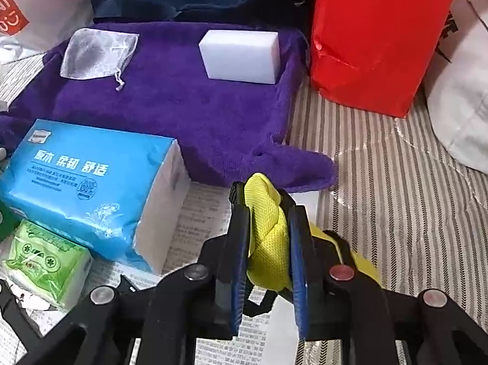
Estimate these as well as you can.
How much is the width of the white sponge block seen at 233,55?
57 millimetres
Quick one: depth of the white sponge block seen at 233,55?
313 millimetres
